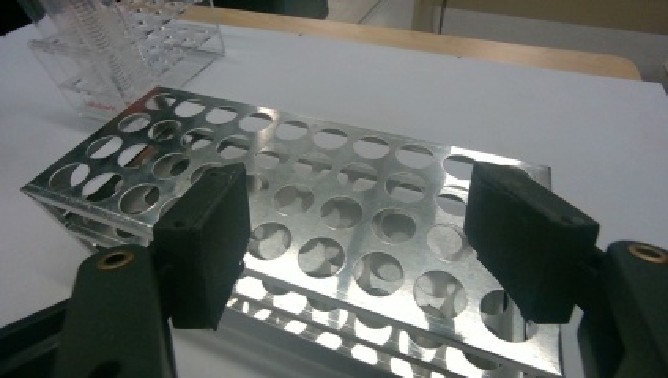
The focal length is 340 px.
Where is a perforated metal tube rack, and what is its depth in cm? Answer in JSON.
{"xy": [367, 279], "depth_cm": 13.2}
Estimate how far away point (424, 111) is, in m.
0.324
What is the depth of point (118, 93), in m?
0.293
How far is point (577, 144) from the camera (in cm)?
28.6
